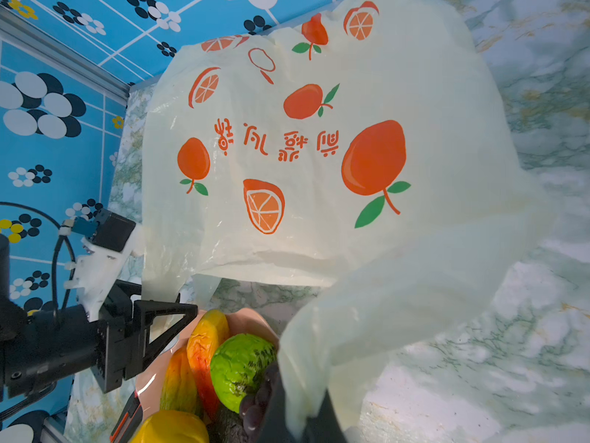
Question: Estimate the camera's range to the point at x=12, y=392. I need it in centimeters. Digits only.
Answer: 19.6

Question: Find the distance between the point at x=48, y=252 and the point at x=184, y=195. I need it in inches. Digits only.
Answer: 22.3

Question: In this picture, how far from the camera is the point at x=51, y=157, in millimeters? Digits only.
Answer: 538

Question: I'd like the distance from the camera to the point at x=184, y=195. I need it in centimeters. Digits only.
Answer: 20.1

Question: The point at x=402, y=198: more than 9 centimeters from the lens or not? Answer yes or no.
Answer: yes

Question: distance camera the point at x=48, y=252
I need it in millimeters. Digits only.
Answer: 541

